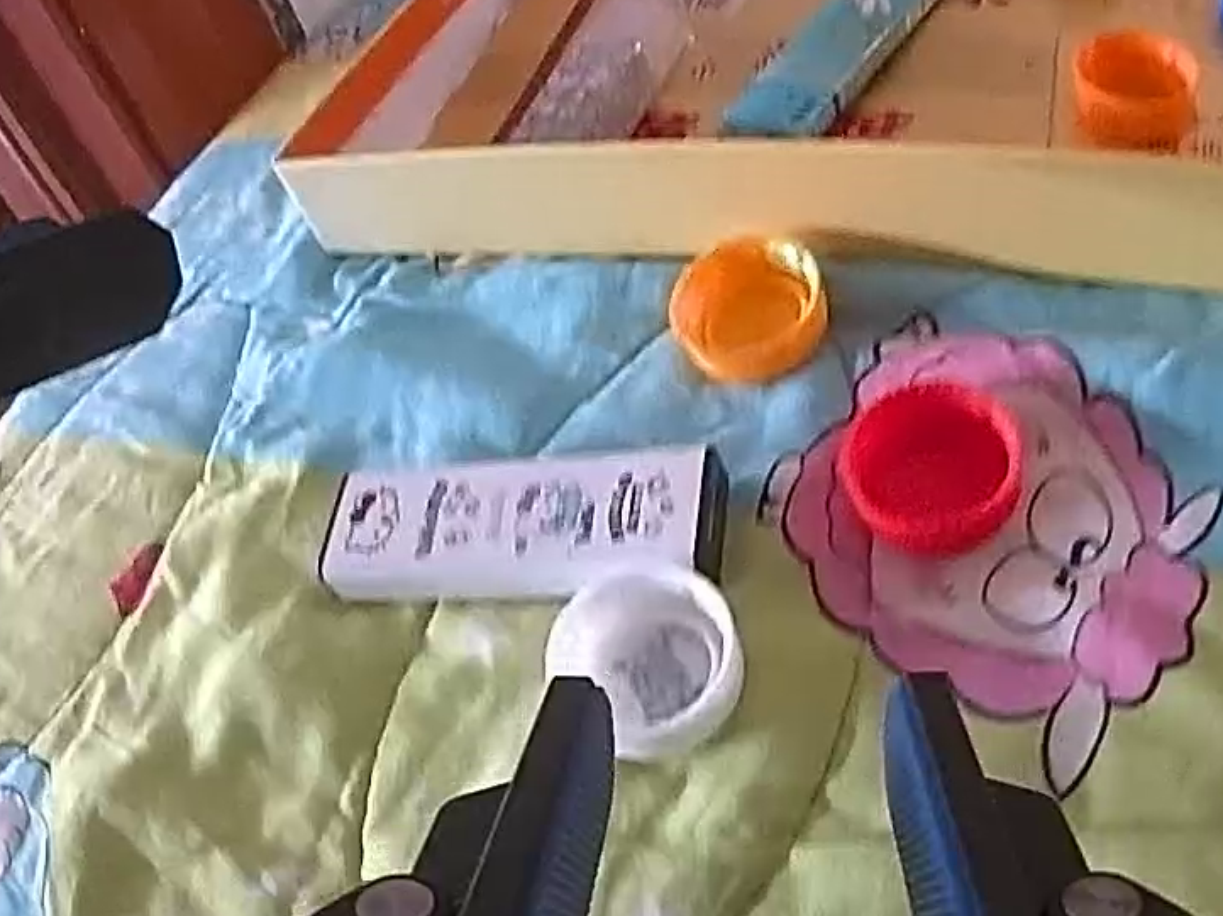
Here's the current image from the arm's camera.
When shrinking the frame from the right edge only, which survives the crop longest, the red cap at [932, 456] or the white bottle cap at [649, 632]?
the white bottle cap

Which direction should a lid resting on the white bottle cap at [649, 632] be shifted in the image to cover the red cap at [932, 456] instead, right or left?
right

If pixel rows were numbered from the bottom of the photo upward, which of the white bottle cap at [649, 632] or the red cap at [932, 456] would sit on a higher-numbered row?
the red cap

